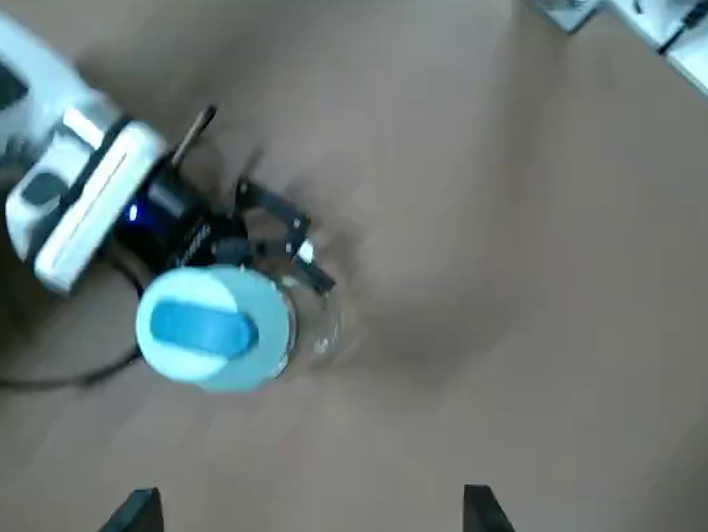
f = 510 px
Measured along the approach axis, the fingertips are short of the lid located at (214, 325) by eight centimetres.
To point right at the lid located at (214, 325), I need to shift five centimetres to the left and four centimetres up.
